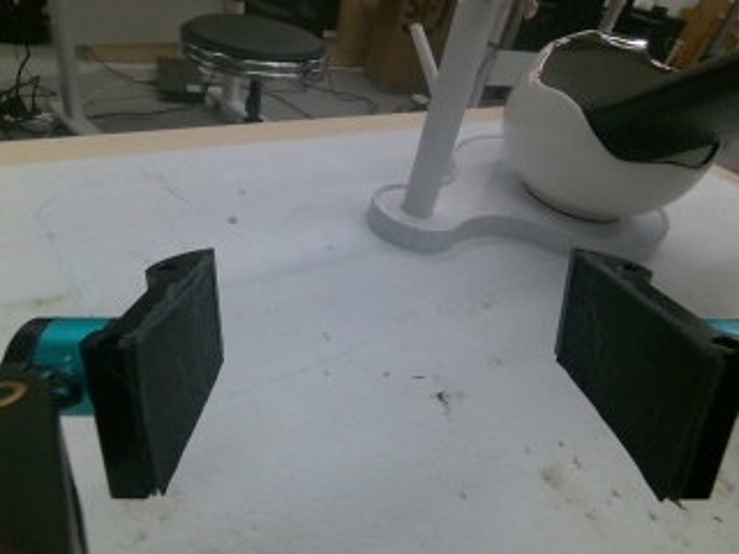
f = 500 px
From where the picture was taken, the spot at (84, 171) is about 294 mm away.
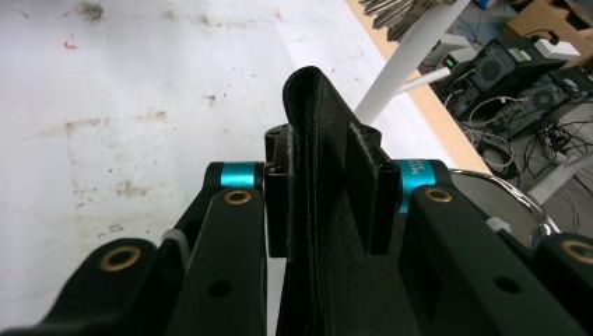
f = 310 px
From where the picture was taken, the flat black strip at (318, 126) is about 110 mm away.
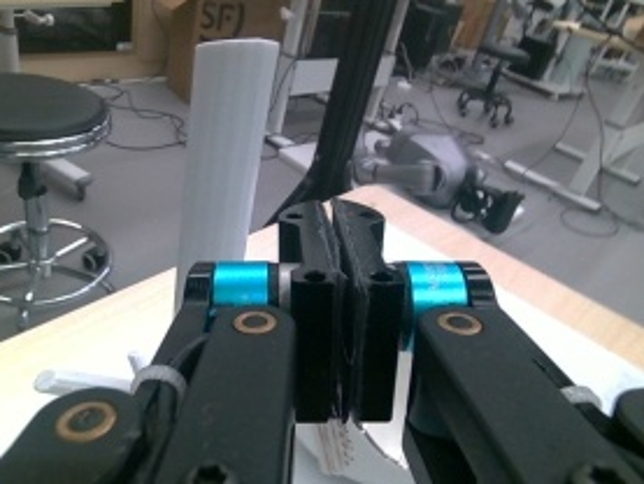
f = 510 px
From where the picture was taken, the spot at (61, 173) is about 1563 mm away.
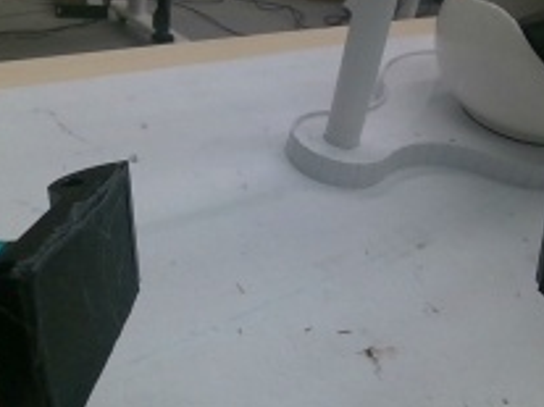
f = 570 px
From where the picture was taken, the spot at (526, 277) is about 269 mm away.
